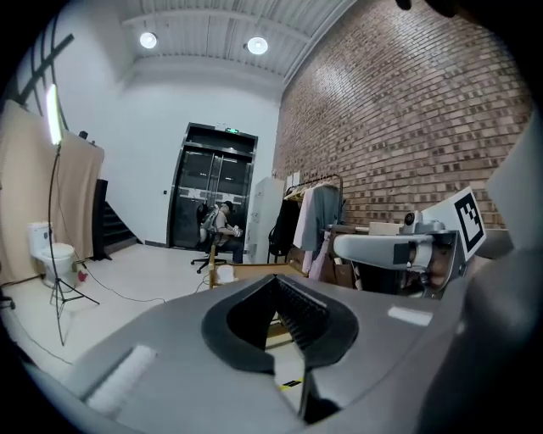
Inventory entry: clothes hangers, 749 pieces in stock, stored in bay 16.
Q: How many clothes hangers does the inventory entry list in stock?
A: The entry lists 749 pieces in stock.
Q: What's the straight distance from the spot at x=238, y=269 over to the spot at x=225, y=273?
A: 0.17m
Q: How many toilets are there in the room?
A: There is one toilet, on the left side of the room.
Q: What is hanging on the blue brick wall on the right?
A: The brick wall on the right isn't blue; it's brownish, and nothing is clearly seen hanging on it.
Q: Check whether the distance from the camera to the spot at x=225, y=273 is below 0.5m. Return a boolean.
A: False
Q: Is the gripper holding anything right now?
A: It doesn't appear to be holding anything.
